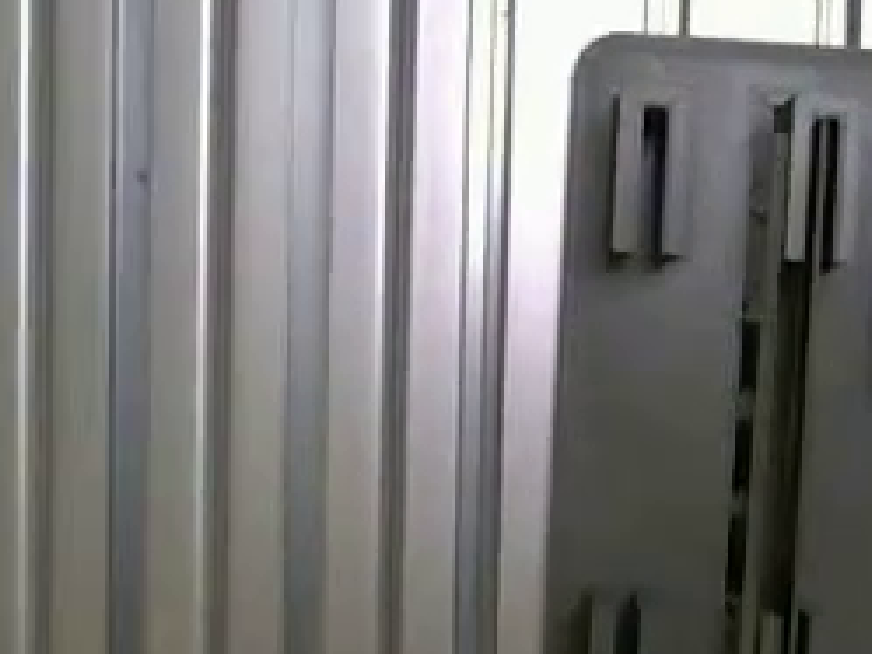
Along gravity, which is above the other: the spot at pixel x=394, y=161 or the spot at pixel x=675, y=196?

The spot at pixel x=675, y=196

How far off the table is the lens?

Approx. 31.4 cm

